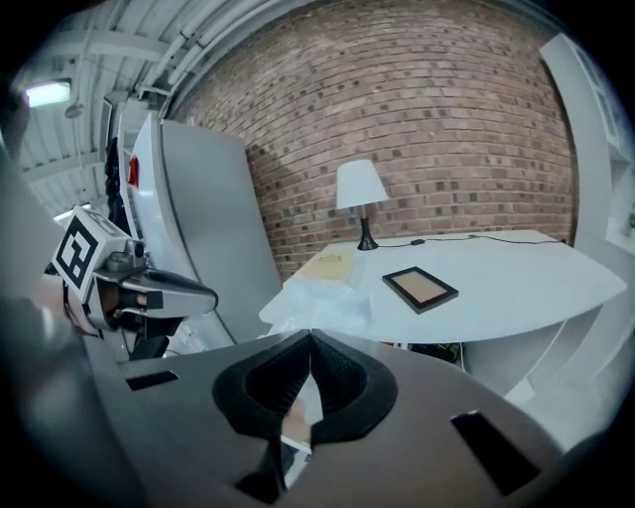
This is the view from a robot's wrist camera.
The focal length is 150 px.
[INFO] camera depth of the spot at [247, 358]: 6.1cm
[INFO] nearer to lens (the spot at [372, 218] / the spot at [265, 203]): the spot at [372, 218]
[INFO] the spot at [265, 203] to the spot at [405, 279] dist: 86.8cm
